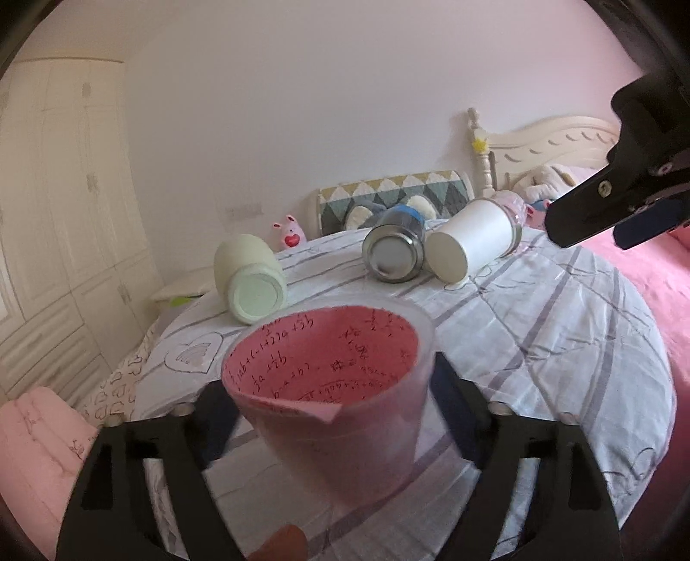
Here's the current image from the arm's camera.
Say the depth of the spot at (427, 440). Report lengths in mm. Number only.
99
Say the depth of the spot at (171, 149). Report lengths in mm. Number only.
1322
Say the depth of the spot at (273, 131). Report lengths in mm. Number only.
1207
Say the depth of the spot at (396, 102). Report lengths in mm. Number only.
1040
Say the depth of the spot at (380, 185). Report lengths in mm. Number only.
1119
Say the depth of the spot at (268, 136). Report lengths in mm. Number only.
1222
